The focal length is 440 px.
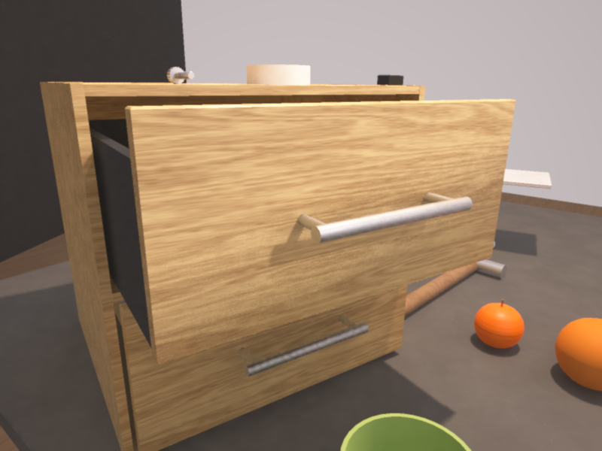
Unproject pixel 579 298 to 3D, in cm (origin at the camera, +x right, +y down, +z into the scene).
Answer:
(45.7, 12.0, 72.1)

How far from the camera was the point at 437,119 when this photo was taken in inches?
13.31

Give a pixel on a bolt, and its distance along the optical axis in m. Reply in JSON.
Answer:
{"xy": [178, 75], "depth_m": 0.379}

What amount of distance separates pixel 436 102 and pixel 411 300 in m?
0.39

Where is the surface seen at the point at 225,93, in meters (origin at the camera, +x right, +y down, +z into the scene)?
(-0.062, -0.109, 0.361)

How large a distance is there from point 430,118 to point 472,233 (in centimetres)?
12.8

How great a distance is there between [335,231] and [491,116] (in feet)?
0.66

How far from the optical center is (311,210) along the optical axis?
295mm

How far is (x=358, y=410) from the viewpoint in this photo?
46.9 centimetres

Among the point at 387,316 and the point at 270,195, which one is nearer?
the point at 270,195

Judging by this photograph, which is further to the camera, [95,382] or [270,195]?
[95,382]

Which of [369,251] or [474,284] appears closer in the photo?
[369,251]

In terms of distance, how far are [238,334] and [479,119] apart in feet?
0.85

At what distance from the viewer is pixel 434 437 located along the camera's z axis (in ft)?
1.01

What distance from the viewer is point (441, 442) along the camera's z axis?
304 millimetres

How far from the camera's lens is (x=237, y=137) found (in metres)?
0.25

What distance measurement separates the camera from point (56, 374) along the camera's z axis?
522 millimetres

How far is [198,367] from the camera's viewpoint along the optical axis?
40.4cm
